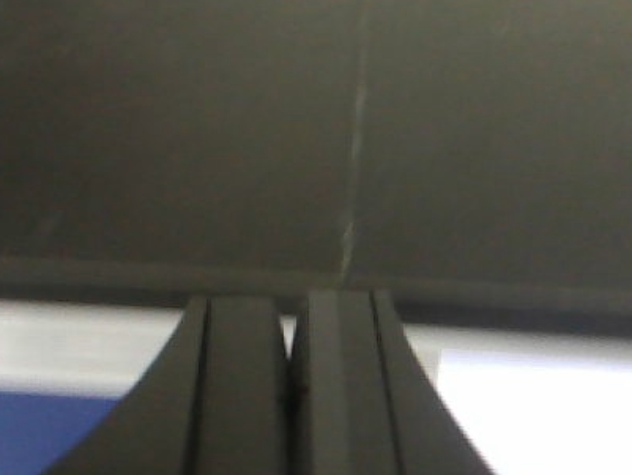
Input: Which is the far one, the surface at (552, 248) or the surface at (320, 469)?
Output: The surface at (552, 248)
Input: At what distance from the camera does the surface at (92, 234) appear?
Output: Roughly 34.7 cm
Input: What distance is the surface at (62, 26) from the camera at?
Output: Roughly 49.5 cm
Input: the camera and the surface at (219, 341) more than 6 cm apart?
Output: Yes
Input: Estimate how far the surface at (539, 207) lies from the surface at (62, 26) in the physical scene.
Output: Roughly 32.7 cm
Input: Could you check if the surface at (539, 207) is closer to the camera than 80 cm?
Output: Yes
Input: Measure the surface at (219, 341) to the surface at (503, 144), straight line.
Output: Roughly 30.3 cm
